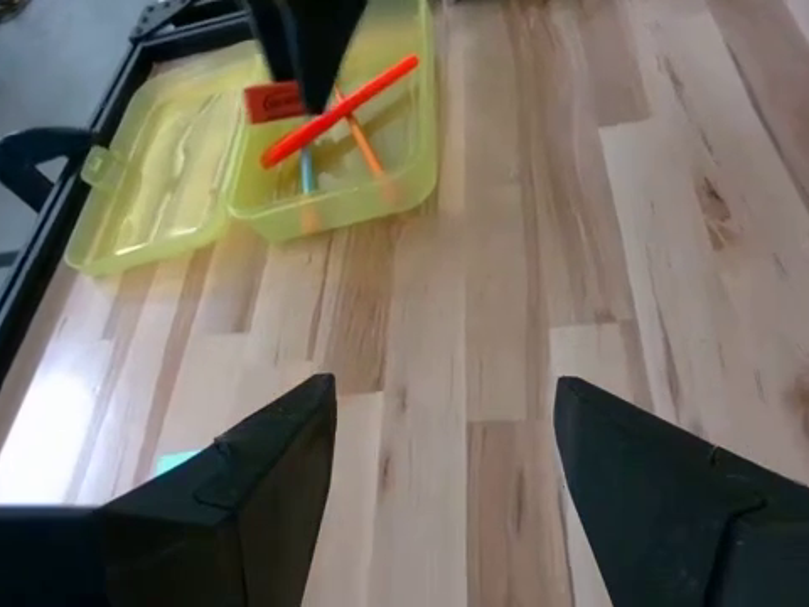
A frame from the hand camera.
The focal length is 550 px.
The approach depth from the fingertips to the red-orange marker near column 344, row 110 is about 317 mm.
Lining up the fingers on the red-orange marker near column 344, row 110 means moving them 56 mm to the left and 55 mm up.
